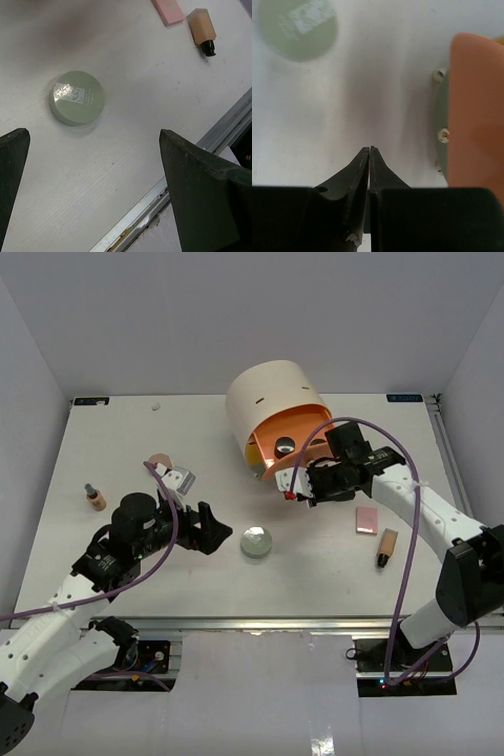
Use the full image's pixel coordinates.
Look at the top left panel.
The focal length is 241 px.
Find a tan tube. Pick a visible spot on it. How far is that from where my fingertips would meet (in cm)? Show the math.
Where the fingertips would meet: pixel (93, 134), depth ≈ 14.9 cm
Tan tube: pixel (203, 31), depth ≈ 47.6 cm
Ahead = object depth - fingertip depth = 47.6 - 14.9 = 32.7 cm
Right of the fingertips ≈ 20.8 cm
Down from the fingertips ≈ -16.8 cm
Total distance = √(ahead² + right² + down²) = √(32.7² + 20.8² + (-16.8)²) = 42.2 cm
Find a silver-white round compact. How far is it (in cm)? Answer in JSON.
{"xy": [77, 97], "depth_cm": 33.3}
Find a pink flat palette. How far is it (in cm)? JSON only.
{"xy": [167, 7], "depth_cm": 47.9}
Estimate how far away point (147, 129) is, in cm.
39.7
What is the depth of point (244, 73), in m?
0.53
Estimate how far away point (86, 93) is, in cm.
34.0
